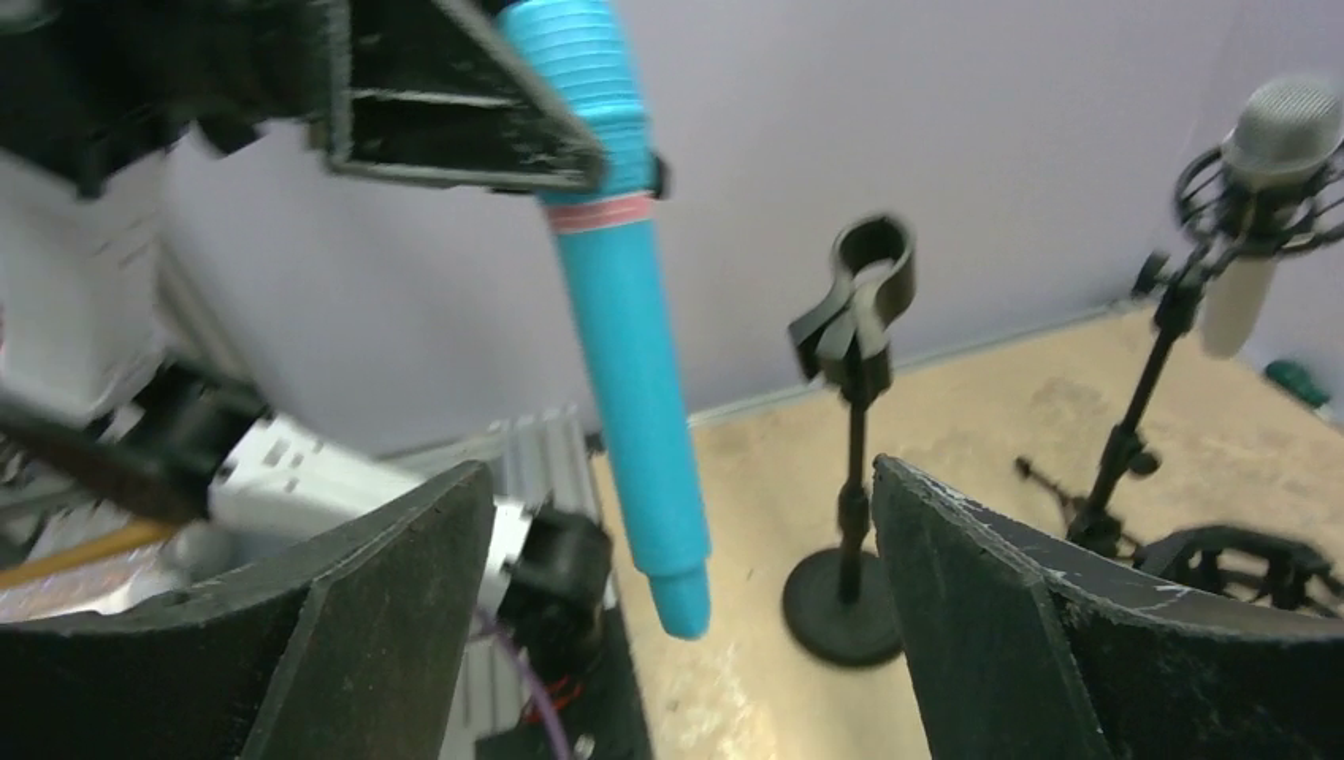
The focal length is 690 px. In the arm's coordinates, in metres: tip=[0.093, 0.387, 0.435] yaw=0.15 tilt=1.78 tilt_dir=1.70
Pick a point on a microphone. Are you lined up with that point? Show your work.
Microphone: pixel (626, 317)
Where the gripper would land, going straight down: below the image
Error right in the image ≈ -0.018 m
Error up in the image ≈ 0.095 m
Image right, in the arm's axes = (cos(yaw), sin(yaw)) = (cos(0.15), sin(0.15)) = (0.989, 0.149)
Image up, in the arm's axes = (-sin(yaw), cos(yaw)) = (-0.149, 0.989)
Move = error right * image right + error up * image up = -0.018 * (0.989, 0.149) + 0.095 * (-0.149, 0.989) = (-0.032, 0.091) m
Target = tip + move = (0.093, 0.387) + (-0.032, 0.091) = (0.061, 0.478) m
Length of the move = sqrt((-0.032)^2 + 0.091^2) = 0.096 m
Lined up (within 0.02 m)? 0.096 >= 0.02, so no
